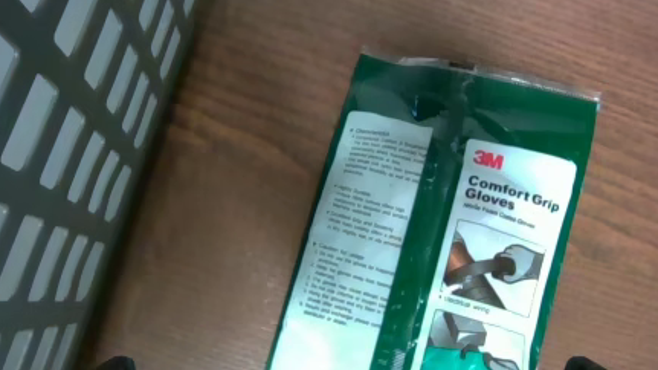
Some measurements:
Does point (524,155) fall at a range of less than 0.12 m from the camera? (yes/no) no
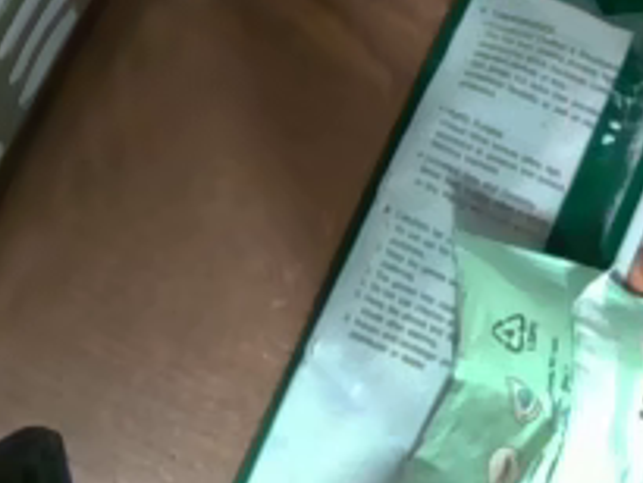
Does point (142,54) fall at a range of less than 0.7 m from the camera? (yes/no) yes
